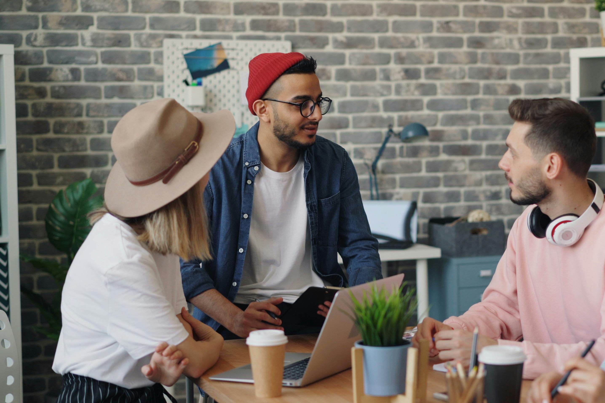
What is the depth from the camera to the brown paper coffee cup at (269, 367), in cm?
140.3
